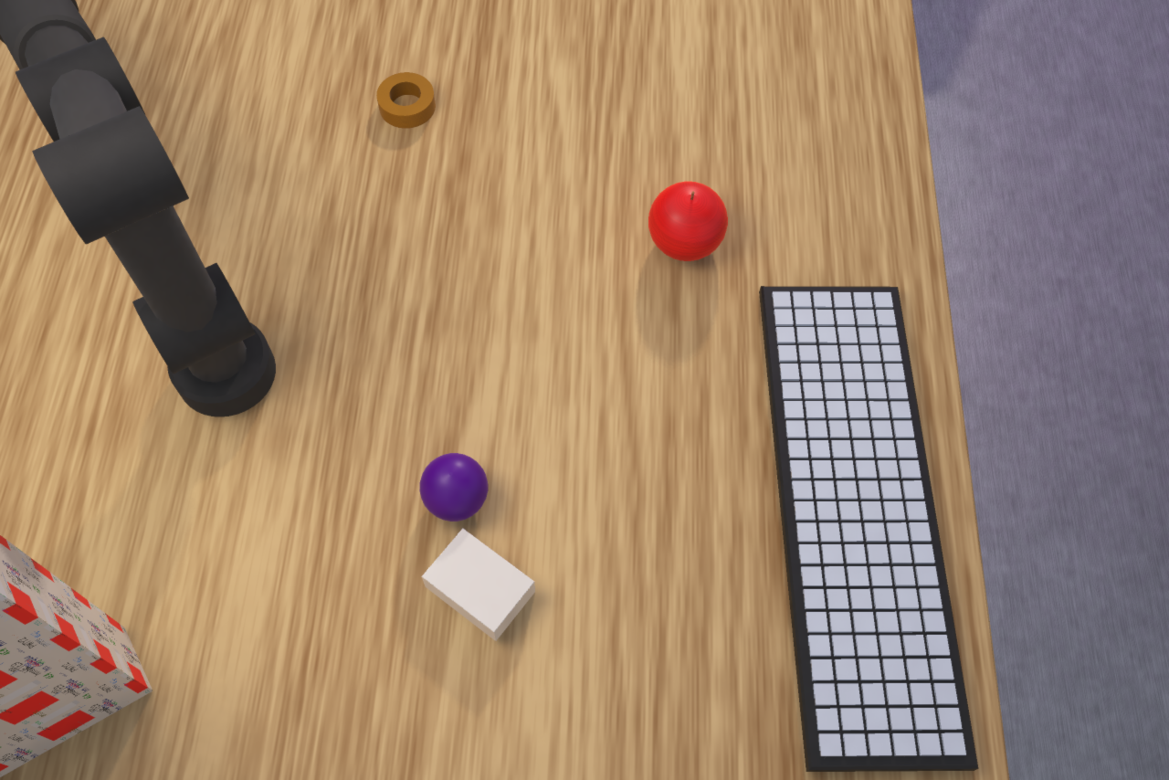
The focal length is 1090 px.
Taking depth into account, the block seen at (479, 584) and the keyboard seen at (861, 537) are 13 inches apart.
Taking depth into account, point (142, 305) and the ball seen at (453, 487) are 11 inches apart.
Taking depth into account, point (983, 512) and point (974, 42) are 43 inches apart.
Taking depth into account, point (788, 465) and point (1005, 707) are 39 inches apart.
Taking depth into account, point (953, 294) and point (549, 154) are 47 inches apart.
